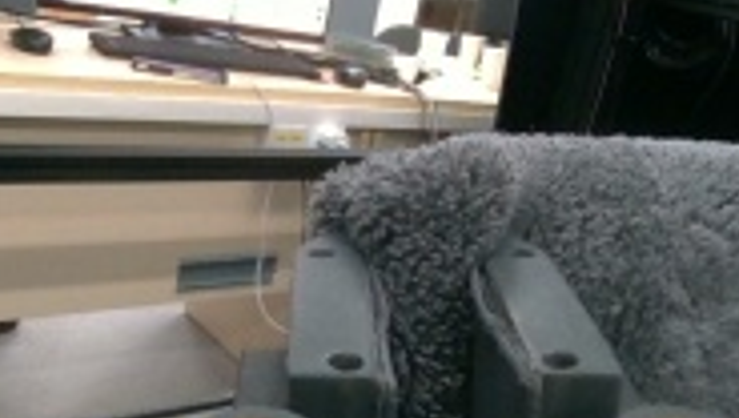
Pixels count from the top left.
lens-to-spot at pixel (130, 351) distance	2.07 metres
lens-to-spot at pixel (327, 74) distance	1.79 metres
lens-to-spot at pixel (347, 122) distance	1.67 metres
lens-to-spot at pixel (10, 206) distance	1.36 metres
lens-to-spot at pixel (62, 295) distance	1.47 metres
